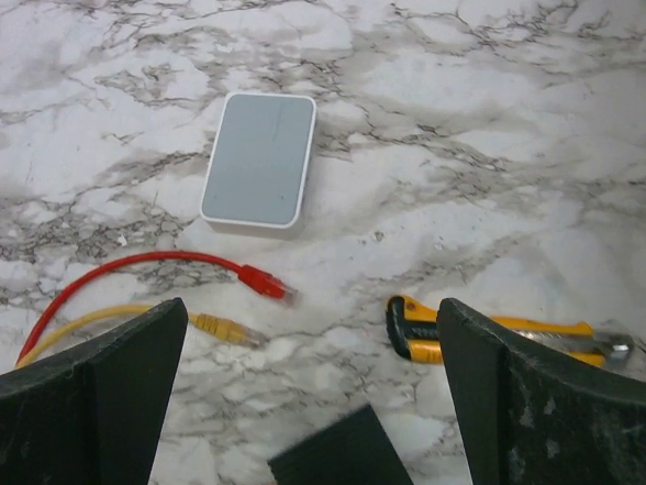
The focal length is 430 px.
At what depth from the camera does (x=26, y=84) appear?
0.371m

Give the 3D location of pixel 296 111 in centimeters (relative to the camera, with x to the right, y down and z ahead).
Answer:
(-1.9, -9.3, 31.0)

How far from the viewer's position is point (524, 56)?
33.6 cm

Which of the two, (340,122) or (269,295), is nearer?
(269,295)

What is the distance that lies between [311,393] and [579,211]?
0.217 m

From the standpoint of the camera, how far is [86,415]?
0.289ft

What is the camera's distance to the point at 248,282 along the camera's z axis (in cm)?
28.7

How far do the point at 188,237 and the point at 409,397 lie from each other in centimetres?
18.6

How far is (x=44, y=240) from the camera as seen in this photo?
1.049ft

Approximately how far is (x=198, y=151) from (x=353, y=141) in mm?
119

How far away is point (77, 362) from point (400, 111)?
29.1cm

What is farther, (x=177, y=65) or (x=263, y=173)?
(x=177, y=65)

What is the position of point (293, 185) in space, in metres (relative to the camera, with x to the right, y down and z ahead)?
(-0.020, -0.038, 0.291)

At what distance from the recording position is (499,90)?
32.7cm

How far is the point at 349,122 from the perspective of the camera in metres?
0.330

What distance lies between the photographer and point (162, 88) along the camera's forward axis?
35.6cm

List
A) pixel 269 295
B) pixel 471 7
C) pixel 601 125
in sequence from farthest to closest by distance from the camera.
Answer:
pixel 471 7
pixel 601 125
pixel 269 295

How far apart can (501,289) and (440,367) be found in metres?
0.065

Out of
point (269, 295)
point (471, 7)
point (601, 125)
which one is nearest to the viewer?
point (269, 295)

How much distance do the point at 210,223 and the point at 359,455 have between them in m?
0.173

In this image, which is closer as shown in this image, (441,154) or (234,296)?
(234,296)

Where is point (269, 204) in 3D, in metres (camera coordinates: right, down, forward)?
(-0.035, -0.025, 0.288)

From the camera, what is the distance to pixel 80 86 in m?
0.365
